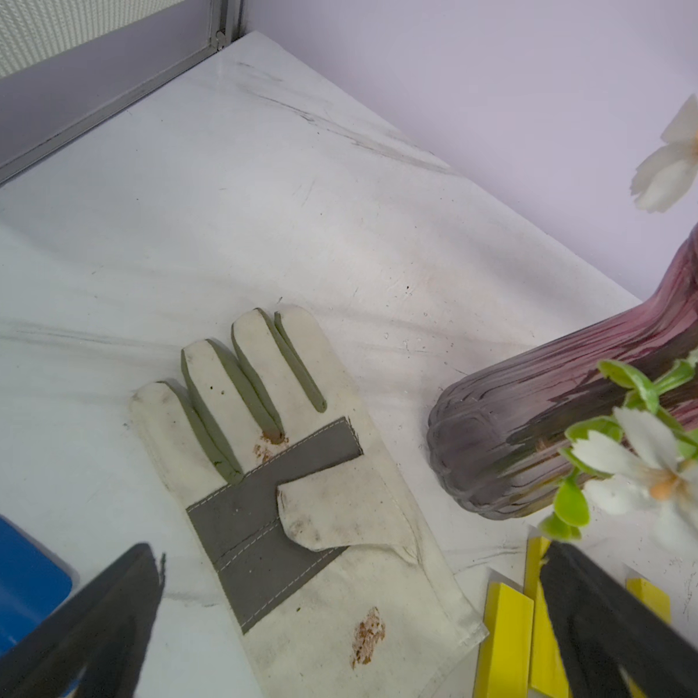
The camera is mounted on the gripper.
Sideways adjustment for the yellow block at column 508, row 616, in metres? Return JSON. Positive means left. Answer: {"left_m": -0.104}
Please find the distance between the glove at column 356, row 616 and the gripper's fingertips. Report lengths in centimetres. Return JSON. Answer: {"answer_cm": 18.5}
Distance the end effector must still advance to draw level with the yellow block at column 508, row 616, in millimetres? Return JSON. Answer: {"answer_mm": 99}
